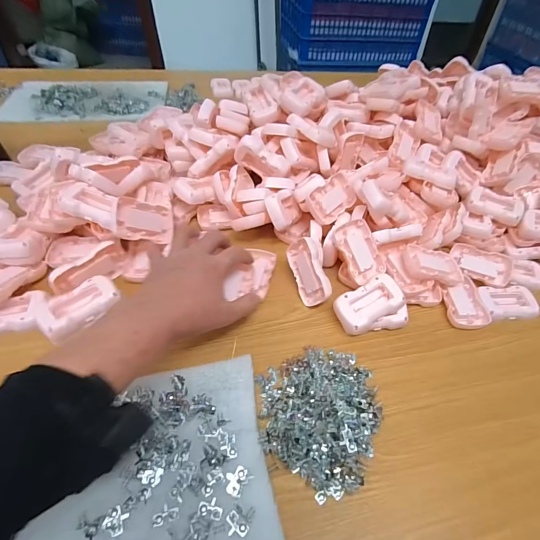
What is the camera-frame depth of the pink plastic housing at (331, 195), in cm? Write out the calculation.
Opposite edges: (311, 214), (350, 183)
Physical size across the line of sight: about 7.6 cm
Size in the image = sqrt((350 - 311)^2 + (214 - 183)^2) = 50 px
Focal length: about 330 px
Distance from the camera = focal length * physical size / size in the image = 330 * 7.6 / 50 = 50.2 cm
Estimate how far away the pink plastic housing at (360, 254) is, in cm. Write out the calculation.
Opposite edges: (342, 224), (367, 282)
Physical size across the line of sight: about 9.0 cm
Size in the image = sqrt((367 - 342)^2 + (282 - 224)^2) = 63 px
Distance from the camera = focal length * physical size / size in the image = 330 * 9.0 / 63 = 47.1 cm
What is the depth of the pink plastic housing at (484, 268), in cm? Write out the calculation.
Opposite edges: (449, 254), (512, 271)
Physical size across the line of sight: about 10.1 cm
Size in the image = sqrt((512 - 449)^2 + (271 - 254)^2) = 65 px
Distance from the camera = focal length * physical size / size in the image = 330 * 10.1 / 65 = 51.3 cm
